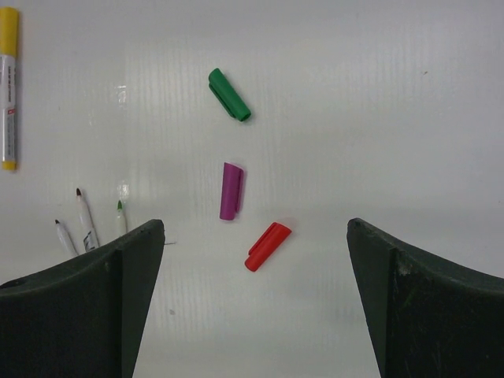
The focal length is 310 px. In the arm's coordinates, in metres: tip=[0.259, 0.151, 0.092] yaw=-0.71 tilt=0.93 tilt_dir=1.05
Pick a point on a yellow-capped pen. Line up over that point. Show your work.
Yellow-capped pen: pixel (9, 153)
Spot straight below the gripper: (281, 216)
Error right in the picture ≈ -0.239 m
Error up in the picture ≈ 0.054 m
Picture right, in the arm's axes = (cos(yaw), sin(yaw)) = (cos(-0.71), sin(-0.71)) = (0.758, -0.652)
Picture up, in the arm's axes = (-sin(yaw), cos(yaw)) = (0.652, 0.758)
Move = error right · picture right + error up · picture up = -0.239 · (0.758, -0.652) + 0.054 · (0.652, 0.758) = (-0.146, 0.197) m
Goal = tip + move = (0.259, 0.151) + (-0.146, 0.197) = (0.113, 0.348) m
Length of the move = √((-0.146)² + 0.197²) = 0.245 m
Lined up before moving (within 0.02 m)? 0.245 ≥ 0.02, so no
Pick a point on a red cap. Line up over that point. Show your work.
Red cap: pixel (277, 232)
Spot straight below the gripper: (281, 216)
Error right in the picture ≈ -0.002 m
Error up in the picture ≈ -0.011 m
Picture right, in the arm's axes = (cos(yaw), sin(yaw)) = (cos(-0.71), sin(-0.71)) = (0.758, -0.652)
Picture up, in the arm's axes = (-sin(yaw), cos(yaw)) = (0.652, 0.758)
Move = error right · picture right + error up · picture up = -0.002 · (0.758, -0.652) + (-0.011) · (0.652, 0.758) = (-0.009, -0.007) m
Goal = tip + move = (0.259, 0.151) + (-0.009, -0.007) = (0.250, 0.144) m
Length of the move = √((-0.009)² + (-0.007)²) = 0.011 m
Lined up before moving (within 0.02 m)? 0.011 < 0.02, so yes
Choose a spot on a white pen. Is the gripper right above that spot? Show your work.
White pen: pixel (90, 239)
Spot straight below the gripper: (281, 216)
Error right in the picture ≈ -0.158 m
Error up in the picture ≈ -0.020 m
Picture right, in the arm's axes = (cos(yaw), sin(yaw)) = (cos(-0.71), sin(-0.71)) = (0.758, -0.652)
Picture up, in the arm's axes = (-sin(yaw), cos(yaw)) = (0.652, 0.758)
Move = error right · picture right + error up · picture up = -0.158 · (0.758, -0.652) + (-0.020) · (0.652, 0.758) = (-0.133, 0.088) m
Goal = tip + move = (0.259, 0.151) + (-0.133, 0.088) = (0.126, 0.239) m
Length of the move = √((-0.133)² + 0.088²) = 0.159 m
Lined up (within 0.02 m)? 0.159 ≥ 0.02, so no
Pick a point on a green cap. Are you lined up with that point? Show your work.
Green cap: pixel (233, 104)
Spot straight below the gripper: (281, 216)
Error right in the picture ≈ -0.032 m
Error up in the picture ≈ 0.082 m
Picture right, in the arm's axes = (cos(yaw), sin(yaw)) = (cos(-0.71), sin(-0.71)) = (0.758, -0.652)
Picture up, in the arm's axes = (-sin(yaw), cos(yaw)) = (0.652, 0.758)
Move = error right · picture right + error up · picture up = -0.032 · (0.758, -0.652) + 0.082 · (0.652, 0.758) = (0.029, 0.083) m
Goal = tip + move = (0.259, 0.151) + (0.029, 0.083) = (0.288, 0.234) m
Length of the move = √(0.029² + 0.083²) = 0.088 m
Lined up (within 0.02 m)? 0.088 ≥ 0.02, so no
